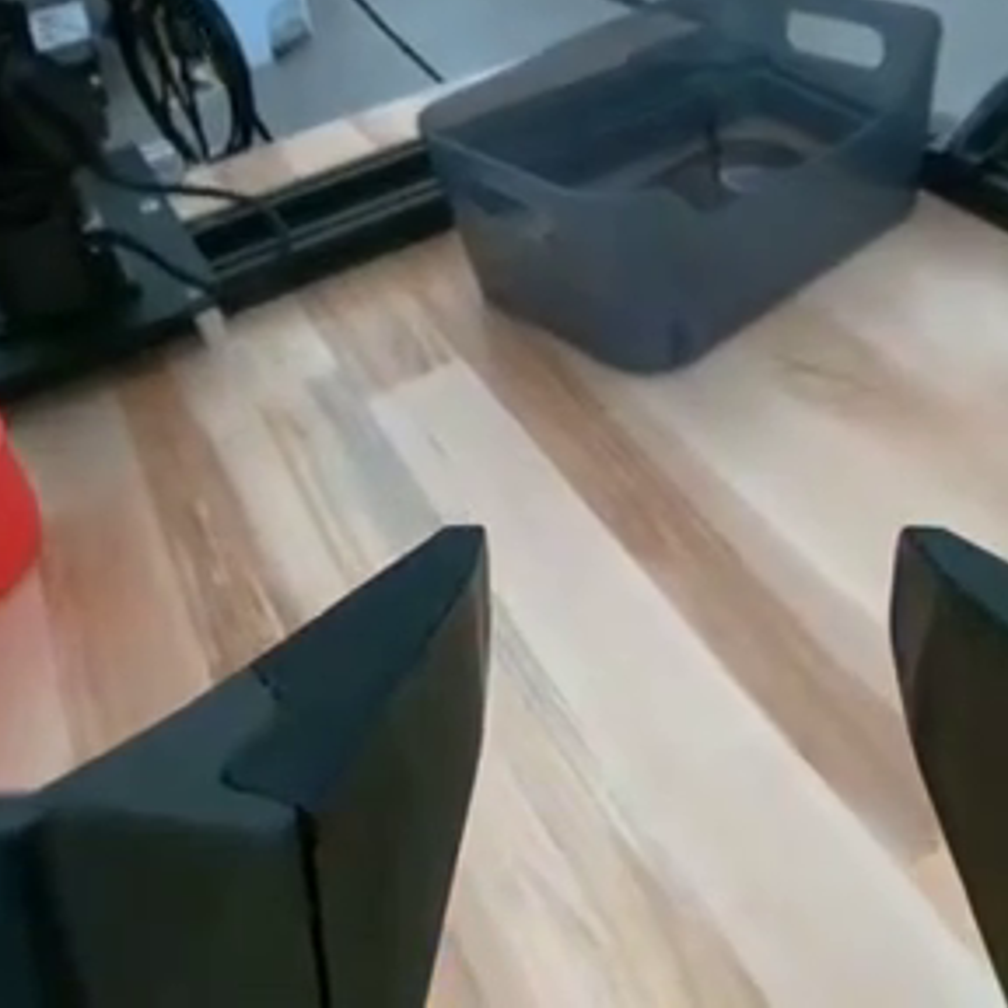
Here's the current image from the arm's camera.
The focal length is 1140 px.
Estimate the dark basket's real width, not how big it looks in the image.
21.6 centimetres.
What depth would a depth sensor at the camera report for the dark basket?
58.9 centimetres.
